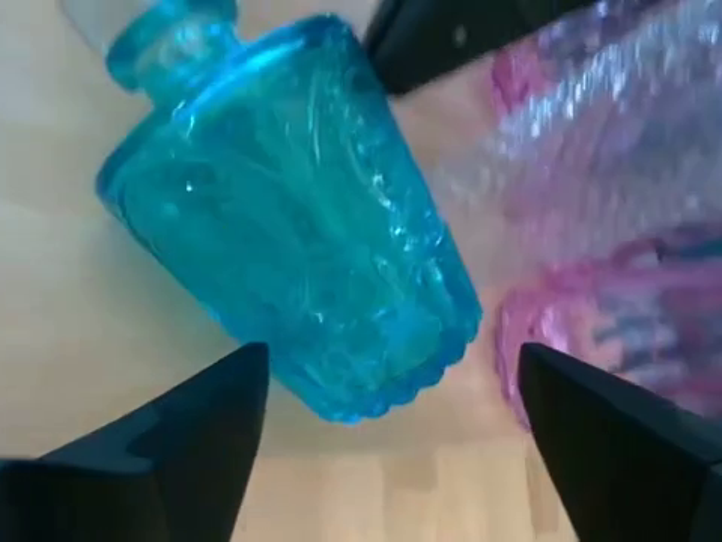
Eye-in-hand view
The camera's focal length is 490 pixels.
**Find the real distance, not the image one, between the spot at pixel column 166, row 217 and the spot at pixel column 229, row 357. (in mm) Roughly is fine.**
34

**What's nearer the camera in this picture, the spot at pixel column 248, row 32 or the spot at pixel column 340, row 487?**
spot at pixel column 248, row 32

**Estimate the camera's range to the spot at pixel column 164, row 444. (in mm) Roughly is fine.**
60

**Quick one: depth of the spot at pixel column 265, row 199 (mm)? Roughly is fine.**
103

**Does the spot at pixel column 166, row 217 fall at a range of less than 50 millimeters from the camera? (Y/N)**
N

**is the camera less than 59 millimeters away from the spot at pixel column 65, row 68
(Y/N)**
N

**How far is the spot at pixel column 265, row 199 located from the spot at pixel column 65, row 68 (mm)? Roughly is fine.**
83

